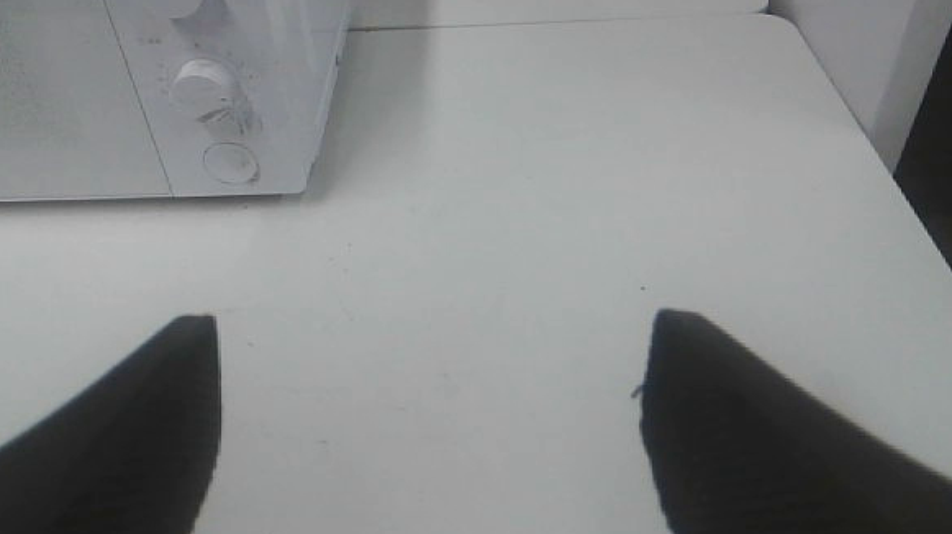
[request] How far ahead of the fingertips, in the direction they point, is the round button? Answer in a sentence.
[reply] The forward distance from the fingertips along the approach axis to the round button is 40.7 centimetres.
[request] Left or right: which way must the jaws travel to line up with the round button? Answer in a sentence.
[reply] The round button lies to the gripper's left.
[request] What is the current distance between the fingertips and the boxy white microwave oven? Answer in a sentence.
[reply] Distance from the claw tips to the boxy white microwave oven is estimated at 40.9 centimetres.
